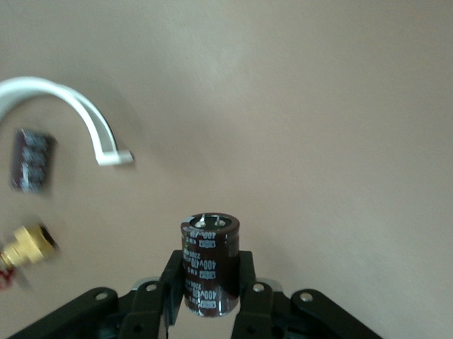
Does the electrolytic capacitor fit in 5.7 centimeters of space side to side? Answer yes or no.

Yes

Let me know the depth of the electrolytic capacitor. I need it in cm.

Close to 12.9 centimeters.

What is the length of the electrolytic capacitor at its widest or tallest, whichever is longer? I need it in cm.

Probably 5.2 centimeters.

